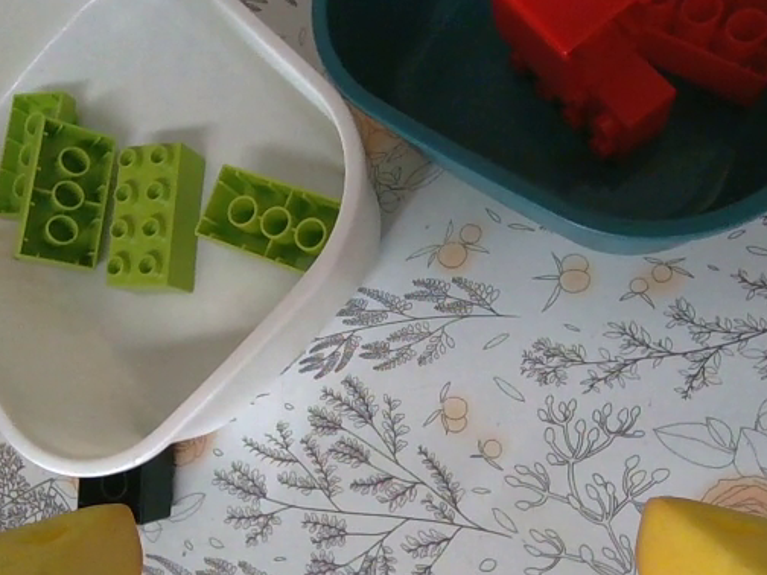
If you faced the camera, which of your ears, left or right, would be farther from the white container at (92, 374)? left
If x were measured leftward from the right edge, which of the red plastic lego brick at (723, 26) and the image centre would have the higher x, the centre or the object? the centre
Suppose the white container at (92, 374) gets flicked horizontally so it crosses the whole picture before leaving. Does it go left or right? right
